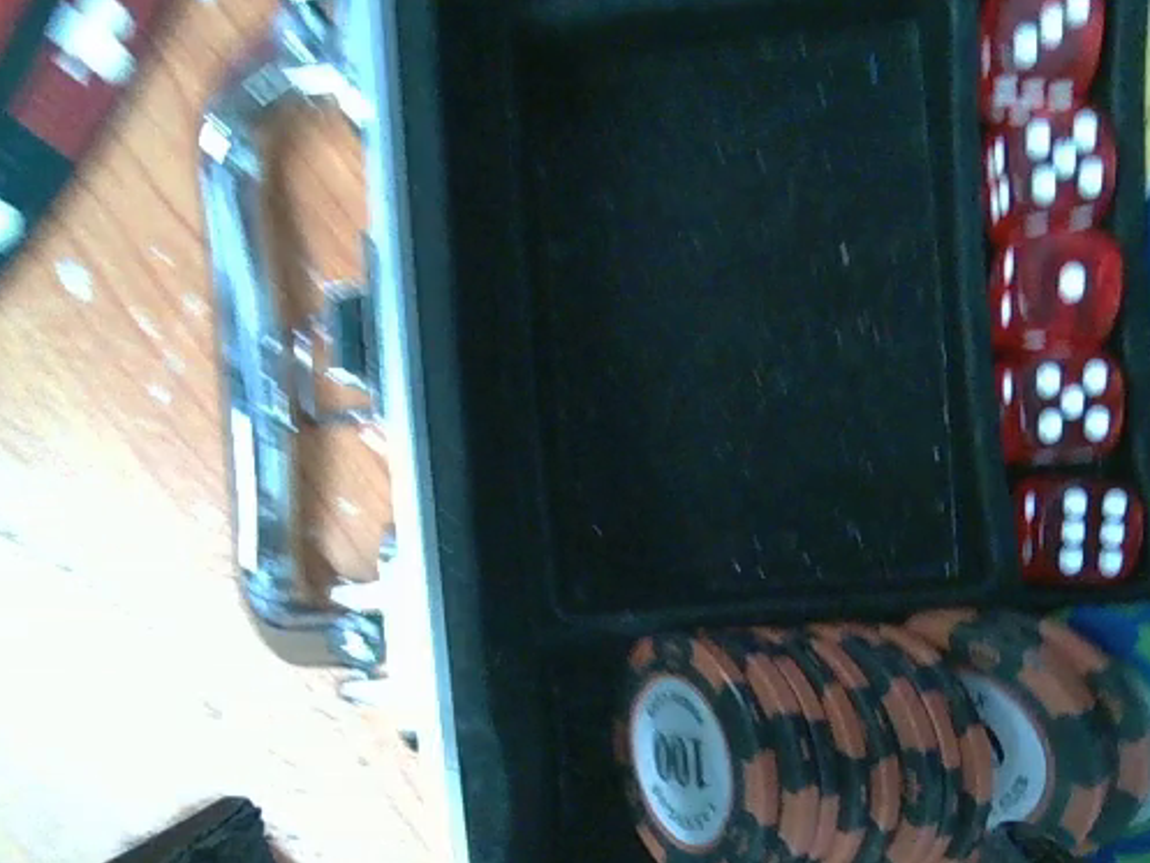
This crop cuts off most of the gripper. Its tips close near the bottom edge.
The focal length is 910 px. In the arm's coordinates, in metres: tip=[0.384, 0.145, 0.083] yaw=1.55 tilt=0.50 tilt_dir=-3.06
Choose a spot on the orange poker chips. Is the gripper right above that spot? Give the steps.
Orange poker chips: pixel (806, 764)
Going straight down, the gripper lands at: (650, 750)
Error right in the picture ≈ 0.022 m
Error up in the picture ≈ 0.002 m
Picture right, in the arm's axes = (cos(yaw), sin(yaw)) = (cos(1.55), sin(1.55)) = (0.021, 1.000)
Picture up, in the arm's axes = (-sin(yaw), cos(yaw)) = (-1.000, 0.021)
Move = error right × picture right + error up × picture up = 0.022 × (0.021, 1.000) + 0.002 × (-1.000, 0.021) = (-0.002, 0.022) m
New position = tip + move = (0.384, 0.145) + (-0.002, 0.022) = (0.382, 0.167) m
Distance to move = √((-0.002)² + 0.022²) = 0.022 m
Lined up (within 0.02 m)? 0.022 ≥ 0.02, so no
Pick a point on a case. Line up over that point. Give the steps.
Case: pixel (736, 334)
Going straight down, the gripper lands at: (650, 750)
Error right in the picture ≈ 0.015 m
Error up in the picture ≈ 0.068 m
Picture right, in the arm's axes = (cos(yaw), sin(yaw)) = (cos(1.55), sin(1.55)) = (0.021, 1.000)
Picture up, in the arm's axes = (-sin(yaw), cos(yaw)) = (-1.000, 0.021)
Move = error right × picture right + error up × picture up = 0.015 × (0.021, 1.000) + 0.068 × (-1.000, 0.021) = (-0.068, 0.016) m
New position = tip + move = (0.384, 0.145) + (-0.068, 0.016) = (0.316, 0.161) m
Distance to move = √((-0.068)² + 0.016²) = 0.070 m
Lined up before the move (within 0.02 m)? 0.070 ≥ 0.02, so no
